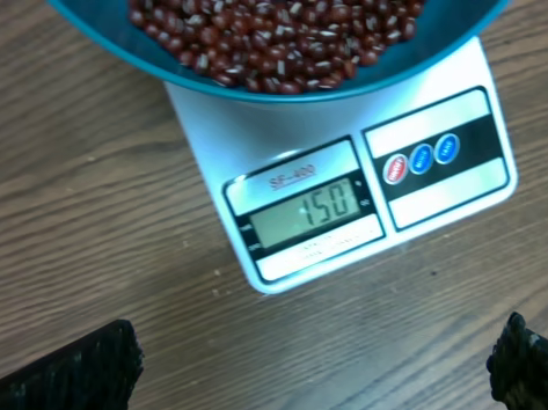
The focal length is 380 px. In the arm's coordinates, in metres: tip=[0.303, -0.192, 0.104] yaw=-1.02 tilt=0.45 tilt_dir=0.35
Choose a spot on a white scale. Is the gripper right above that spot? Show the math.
White scale: at (338, 177)
Spot straight below the gripper: (303, 272)
Gap right in the picture ≈ 0.016 m
Gap up in the picture ≈ 0.048 m
Picture right, in the arm's axes = (cos(yaw), sin(yaw)) = (cos(-1.02), sin(-1.02)) = (0.523, -0.852)
Picture up, in the arm's axes = (-sin(yaw), cos(yaw)) = (0.852, 0.523)
Move = gap right × picture right + gap up × picture up = 0.016 × (0.523, -0.852) + 0.048 × (0.852, 0.523) = (0.049, 0.011) m
New position = tip + move = (0.303, -0.192) + (0.049, 0.011) = (0.352, -0.181) m
Length of the move = √(0.049² + 0.011²) = 0.050 m
Lined up (within 0.02 m)? 0.050 ≥ 0.02, so no
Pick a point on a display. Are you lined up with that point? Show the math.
Display: at (323, 206)
Spot straight below the gripper: (303, 272)
Gap right in the picture ≈ 0.010 m
Gap up in the picture ≈ 0.033 m
Picture right, in the arm's axes = (cos(yaw), sin(yaw)) = (cos(-1.02), sin(-1.02)) = (0.523, -0.852)
Picture up, in the arm's axes = (-sin(yaw), cos(yaw)) = (0.852, 0.523)
Move = gap right × picture right + gap up × picture up = 0.010 × (0.523, -0.852) + 0.033 × (0.852, 0.523) = (0.033, 0.009) m
New position = tip + move = (0.303, -0.192) + (0.033, 0.009) = (0.336, -0.183) m
Length of the move = √(0.033² + 0.009²) = 0.034 m
Lined up (within 0.02 m)? 0.034 ≥ 0.02, so no
